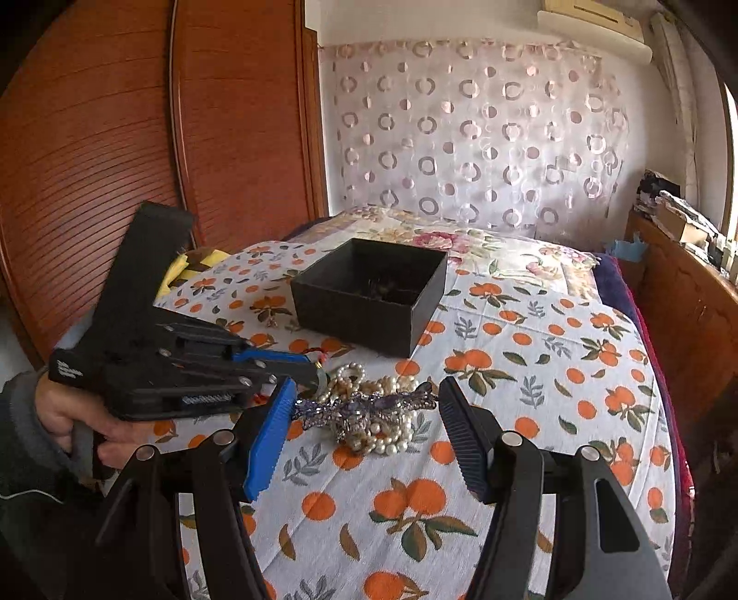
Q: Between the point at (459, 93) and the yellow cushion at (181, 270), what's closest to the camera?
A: yellow cushion at (181, 270)
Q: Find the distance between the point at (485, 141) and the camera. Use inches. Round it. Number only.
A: 64
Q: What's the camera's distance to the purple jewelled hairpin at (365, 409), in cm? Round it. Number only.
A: 11
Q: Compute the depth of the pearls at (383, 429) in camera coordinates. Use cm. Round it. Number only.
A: 18
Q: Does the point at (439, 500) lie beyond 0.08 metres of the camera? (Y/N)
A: Y
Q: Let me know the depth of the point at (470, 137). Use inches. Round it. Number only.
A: 65
